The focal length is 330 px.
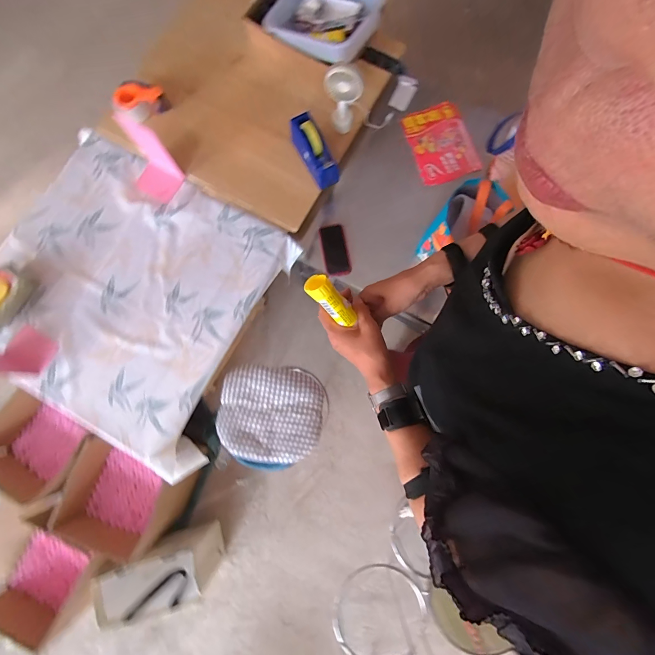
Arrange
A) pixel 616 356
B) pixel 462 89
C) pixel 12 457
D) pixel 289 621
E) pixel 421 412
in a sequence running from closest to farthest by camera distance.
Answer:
pixel 616 356 < pixel 421 412 < pixel 12 457 < pixel 289 621 < pixel 462 89

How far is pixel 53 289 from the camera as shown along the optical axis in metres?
1.04

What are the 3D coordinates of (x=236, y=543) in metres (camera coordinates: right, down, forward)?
(-0.376, 0.895, 1.364)

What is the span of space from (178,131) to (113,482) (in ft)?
4.16

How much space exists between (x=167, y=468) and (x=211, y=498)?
51.8 cm

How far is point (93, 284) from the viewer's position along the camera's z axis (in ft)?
3.46

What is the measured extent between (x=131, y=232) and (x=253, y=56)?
78.2cm

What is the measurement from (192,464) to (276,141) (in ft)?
3.82

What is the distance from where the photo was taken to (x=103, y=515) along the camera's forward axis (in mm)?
1161

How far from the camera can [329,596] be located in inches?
52.11

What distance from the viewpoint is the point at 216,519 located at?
1.38 meters

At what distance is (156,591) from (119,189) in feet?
4.65

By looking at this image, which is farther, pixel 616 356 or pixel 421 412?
pixel 421 412

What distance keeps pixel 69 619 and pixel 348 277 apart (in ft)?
4.61

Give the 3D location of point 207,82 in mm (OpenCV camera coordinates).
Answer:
(-440, -901, 1207)

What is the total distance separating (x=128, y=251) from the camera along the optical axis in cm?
107.0

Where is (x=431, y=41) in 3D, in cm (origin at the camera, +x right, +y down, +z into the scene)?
(55.0, -151.1, 173.5)

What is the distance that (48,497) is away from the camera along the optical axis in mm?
1120

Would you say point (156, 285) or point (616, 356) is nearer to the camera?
point (616, 356)

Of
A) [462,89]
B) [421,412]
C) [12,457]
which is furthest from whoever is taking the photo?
[462,89]

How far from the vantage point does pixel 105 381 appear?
0.97 metres

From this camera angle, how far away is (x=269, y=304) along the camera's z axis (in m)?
1.57
